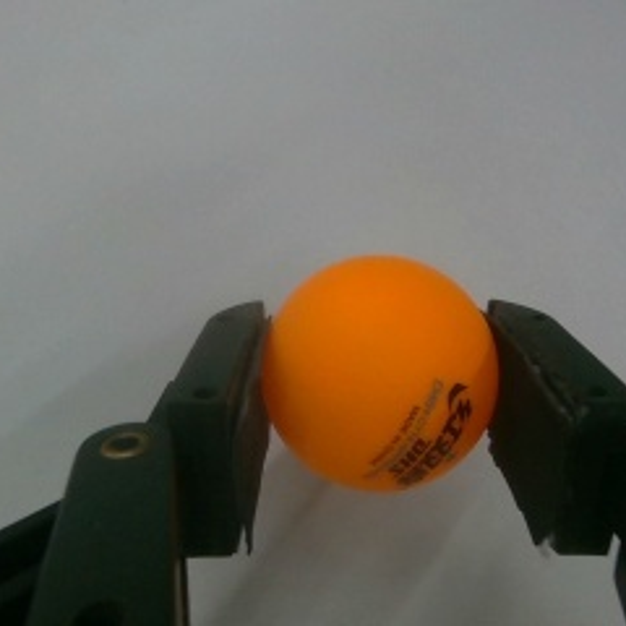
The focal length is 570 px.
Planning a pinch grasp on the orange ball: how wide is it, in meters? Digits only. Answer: 0.033
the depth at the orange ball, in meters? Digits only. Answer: 0.069
